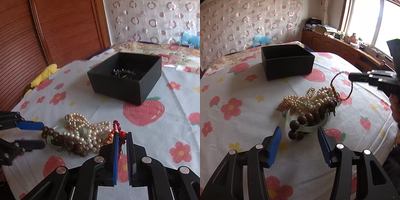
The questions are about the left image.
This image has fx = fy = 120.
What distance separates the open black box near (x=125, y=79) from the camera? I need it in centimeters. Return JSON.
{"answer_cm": 20.4}
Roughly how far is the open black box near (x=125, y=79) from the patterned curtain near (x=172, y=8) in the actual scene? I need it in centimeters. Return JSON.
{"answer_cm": 197.5}
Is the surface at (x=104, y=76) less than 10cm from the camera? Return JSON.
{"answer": false}
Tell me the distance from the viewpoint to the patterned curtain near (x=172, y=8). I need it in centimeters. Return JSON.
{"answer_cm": 120.6}
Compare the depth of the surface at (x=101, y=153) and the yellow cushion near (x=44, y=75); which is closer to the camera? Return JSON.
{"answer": "surface at (x=101, y=153)"}
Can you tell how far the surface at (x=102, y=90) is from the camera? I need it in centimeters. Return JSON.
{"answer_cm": 26.9}
